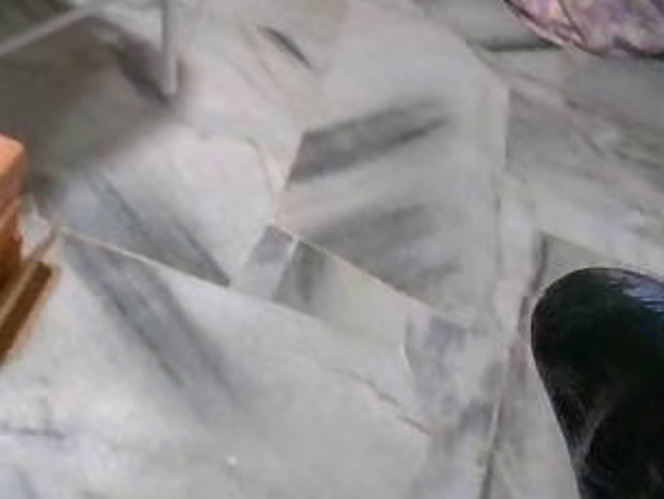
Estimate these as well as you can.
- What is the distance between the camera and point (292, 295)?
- approx. 1.147 metres
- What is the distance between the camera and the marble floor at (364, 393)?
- approx. 1.086 metres
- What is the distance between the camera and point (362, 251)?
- approx. 1.242 metres
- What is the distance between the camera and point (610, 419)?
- approx. 0.092 metres
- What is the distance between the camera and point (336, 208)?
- approx. 1.281 metres
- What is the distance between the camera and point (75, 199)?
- approx. 1.126 metres
